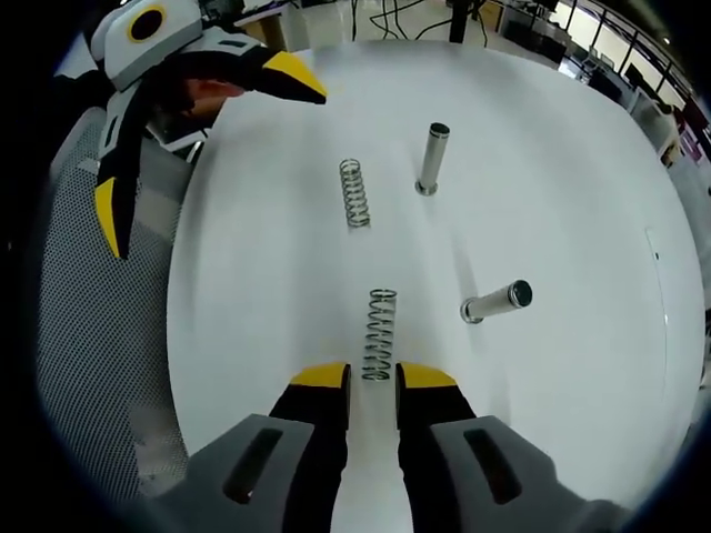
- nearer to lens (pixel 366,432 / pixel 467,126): pixel 366,432
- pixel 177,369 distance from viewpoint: 12.8 cm
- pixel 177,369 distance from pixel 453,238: 23.3 cm
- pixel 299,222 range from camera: 16.1 cm
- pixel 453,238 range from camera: 15.0 cm
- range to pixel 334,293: 14.3 cm
